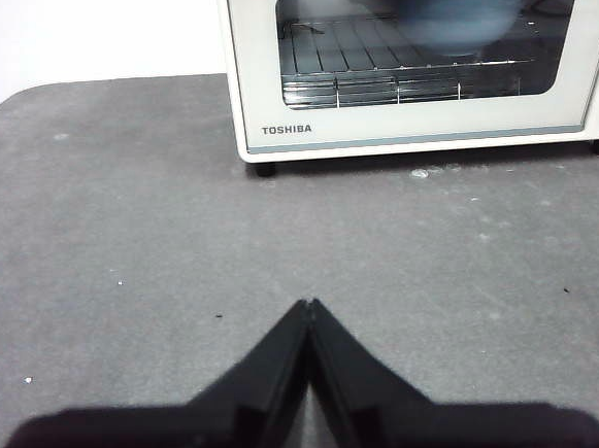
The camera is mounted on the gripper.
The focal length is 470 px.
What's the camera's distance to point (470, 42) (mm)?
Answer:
359 mm
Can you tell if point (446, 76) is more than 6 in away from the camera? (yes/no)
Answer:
yes
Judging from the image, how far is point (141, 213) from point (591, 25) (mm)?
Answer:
381 mm
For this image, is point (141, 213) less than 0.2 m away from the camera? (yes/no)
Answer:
no
